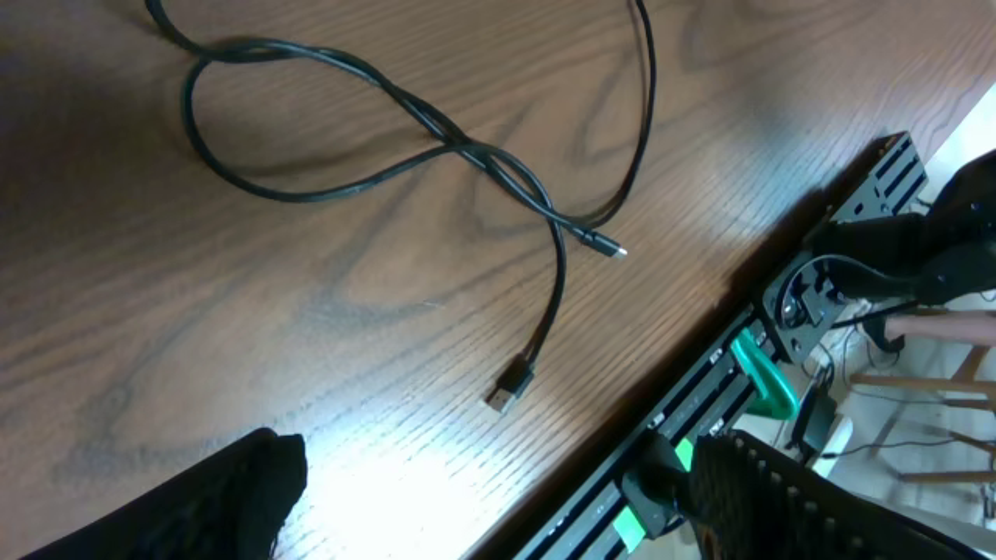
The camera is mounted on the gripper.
Along the camera's viewing axis, the small plug at <517, 375> is 308 mm out.
Measured left/right from the fingertips, the small plug at <517, 375> sits 10 mm right.
